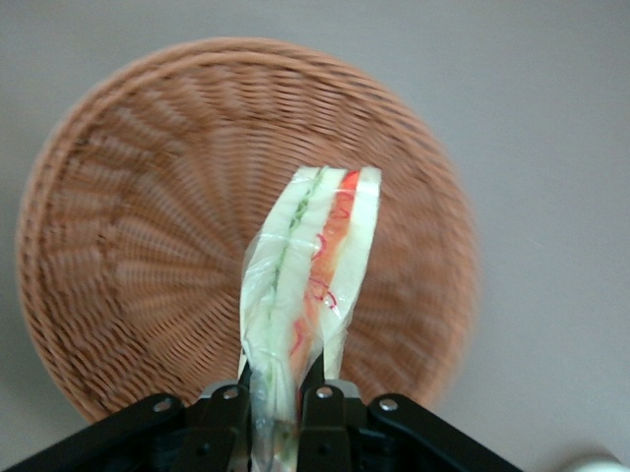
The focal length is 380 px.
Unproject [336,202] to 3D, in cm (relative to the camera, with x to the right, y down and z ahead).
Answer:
(0.8, -1.7, 16.2)

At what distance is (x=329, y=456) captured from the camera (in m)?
0.08

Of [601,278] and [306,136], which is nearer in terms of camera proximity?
[306,136]

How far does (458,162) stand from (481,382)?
6.95 inches

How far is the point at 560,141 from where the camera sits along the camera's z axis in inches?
10.83

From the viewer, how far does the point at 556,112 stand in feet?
0.89

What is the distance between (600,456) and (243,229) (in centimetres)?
34.3

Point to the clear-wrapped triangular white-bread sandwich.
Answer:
[309,285]

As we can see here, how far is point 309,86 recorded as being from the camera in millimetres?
233

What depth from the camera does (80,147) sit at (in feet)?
0.78

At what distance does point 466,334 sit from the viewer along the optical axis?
0.785ft

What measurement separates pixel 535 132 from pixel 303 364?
24.8cm

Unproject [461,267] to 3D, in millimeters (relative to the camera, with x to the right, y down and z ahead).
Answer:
(89, 17, 236)

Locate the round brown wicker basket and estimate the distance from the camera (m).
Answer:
[128, 246], 0.284 m

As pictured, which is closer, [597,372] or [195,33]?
[195,33]

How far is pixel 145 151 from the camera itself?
0.873 ft

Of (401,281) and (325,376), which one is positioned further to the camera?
(401,281)

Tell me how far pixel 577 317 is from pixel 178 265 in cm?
31.1

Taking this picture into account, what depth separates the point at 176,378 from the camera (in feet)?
0.97
